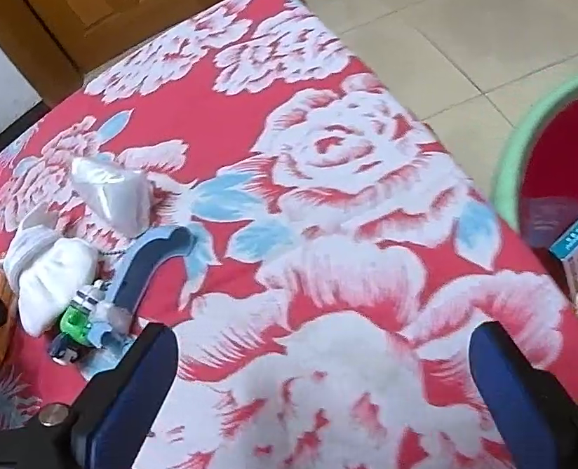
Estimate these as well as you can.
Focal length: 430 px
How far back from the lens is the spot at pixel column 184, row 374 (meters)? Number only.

0.179

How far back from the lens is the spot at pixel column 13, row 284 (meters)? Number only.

0.209

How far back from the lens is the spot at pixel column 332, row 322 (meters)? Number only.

0.166

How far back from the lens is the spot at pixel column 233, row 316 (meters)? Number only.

0.185

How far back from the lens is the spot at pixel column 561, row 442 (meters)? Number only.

0.061

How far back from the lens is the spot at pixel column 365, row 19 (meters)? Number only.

1.244

